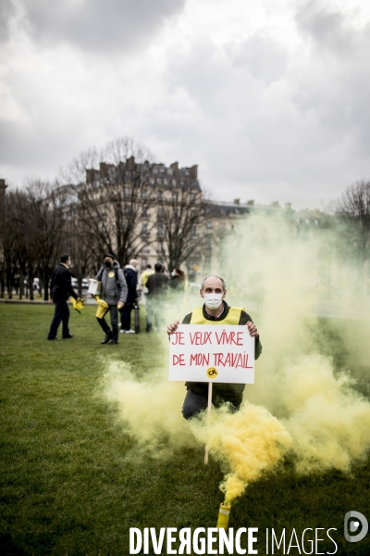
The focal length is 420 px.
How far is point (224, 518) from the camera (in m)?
2.848
